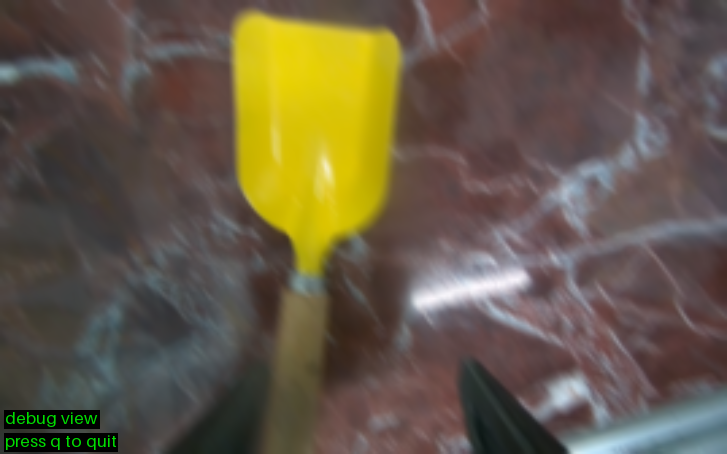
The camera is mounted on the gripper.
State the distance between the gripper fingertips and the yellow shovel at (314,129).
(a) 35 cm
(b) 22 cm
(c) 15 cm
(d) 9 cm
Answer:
(d) 9 cm
